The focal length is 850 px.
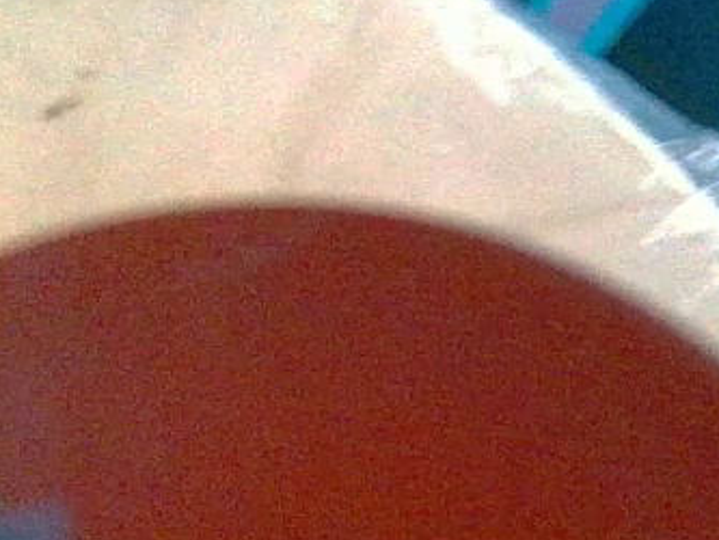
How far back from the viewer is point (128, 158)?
0.145 m

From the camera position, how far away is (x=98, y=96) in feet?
0.454

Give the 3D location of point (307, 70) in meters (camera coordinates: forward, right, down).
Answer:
(0.125, -0.007, -0.028)

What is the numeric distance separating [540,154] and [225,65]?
0.158 feet

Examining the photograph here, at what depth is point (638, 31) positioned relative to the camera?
0.536 feet

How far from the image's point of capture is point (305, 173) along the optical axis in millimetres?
135

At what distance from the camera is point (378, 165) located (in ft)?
0.420

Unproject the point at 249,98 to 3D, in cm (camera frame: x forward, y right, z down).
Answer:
(13.1, -1.6, -2.5)

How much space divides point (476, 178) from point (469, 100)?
1.1 centimetres

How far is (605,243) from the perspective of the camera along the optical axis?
114 mm

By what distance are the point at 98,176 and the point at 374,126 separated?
5.2cm

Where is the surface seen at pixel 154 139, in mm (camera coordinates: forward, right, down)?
(141, -33, -21)

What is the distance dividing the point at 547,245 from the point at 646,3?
6.8 centimetres

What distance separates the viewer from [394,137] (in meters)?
0.124

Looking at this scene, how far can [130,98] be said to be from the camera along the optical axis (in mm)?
137

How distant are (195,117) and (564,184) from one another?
0.059m

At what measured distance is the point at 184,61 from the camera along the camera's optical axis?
13.1 cm
